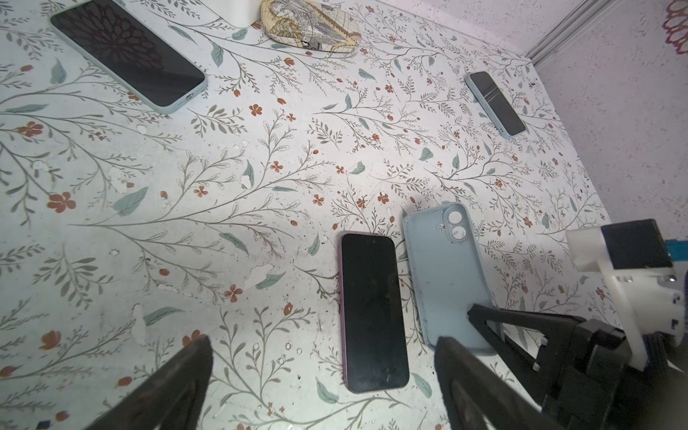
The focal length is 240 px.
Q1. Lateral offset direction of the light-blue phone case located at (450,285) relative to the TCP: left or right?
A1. Right

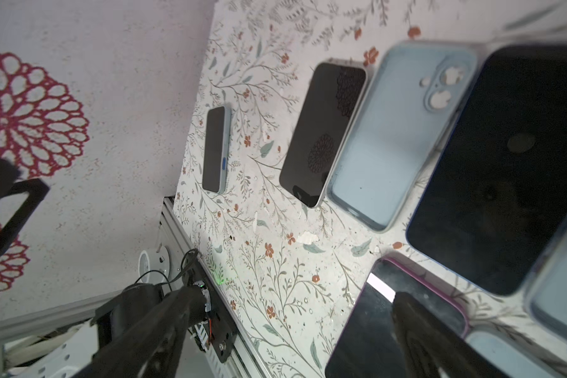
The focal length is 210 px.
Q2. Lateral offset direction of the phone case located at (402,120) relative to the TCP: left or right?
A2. Right

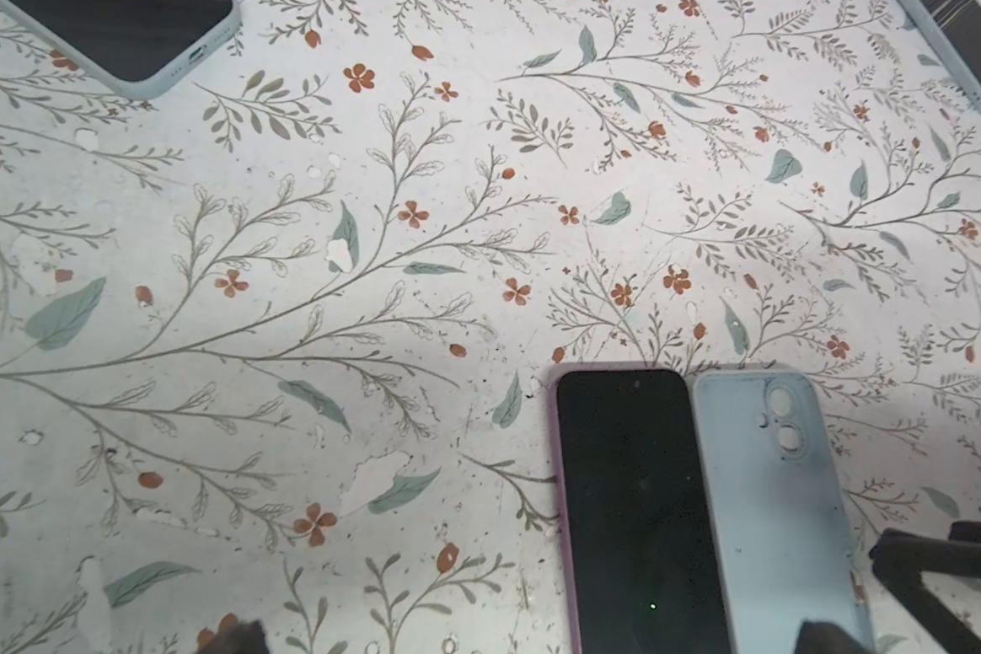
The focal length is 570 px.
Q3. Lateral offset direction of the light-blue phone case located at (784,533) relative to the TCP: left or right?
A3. Right

